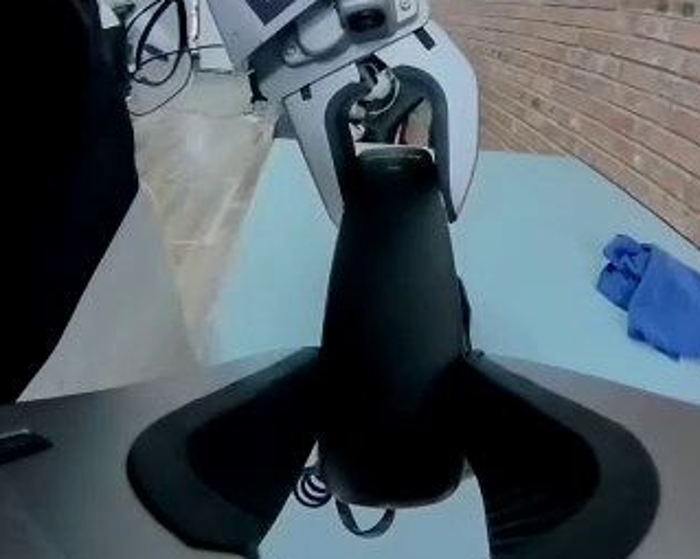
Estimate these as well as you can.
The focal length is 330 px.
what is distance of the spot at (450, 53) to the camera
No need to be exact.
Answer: 6 in.
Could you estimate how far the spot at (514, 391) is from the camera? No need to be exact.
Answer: 3 in.
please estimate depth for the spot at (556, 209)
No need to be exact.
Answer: 21 in.
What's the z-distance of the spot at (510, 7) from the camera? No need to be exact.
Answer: 36 in.
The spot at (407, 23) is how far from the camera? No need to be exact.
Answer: 5 in.
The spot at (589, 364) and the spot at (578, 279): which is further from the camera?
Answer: The spot at (578, 279).
